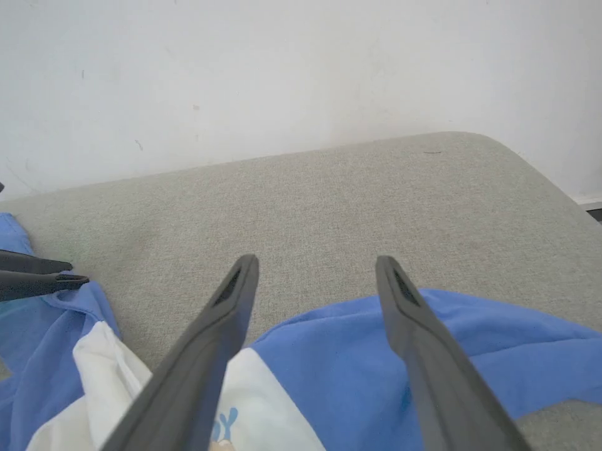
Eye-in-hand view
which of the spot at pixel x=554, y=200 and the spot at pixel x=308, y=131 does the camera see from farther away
The spot at pixel x=308, y=131.
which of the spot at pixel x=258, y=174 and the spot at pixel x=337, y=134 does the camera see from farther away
The spot at pixel x=337, y=134.
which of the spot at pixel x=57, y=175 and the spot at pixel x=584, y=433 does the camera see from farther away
The spot at pixel x=57, y=175.
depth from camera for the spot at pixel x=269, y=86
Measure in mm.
Approx. 510mm.
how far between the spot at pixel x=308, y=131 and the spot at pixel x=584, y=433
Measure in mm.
Approx. 520mm.
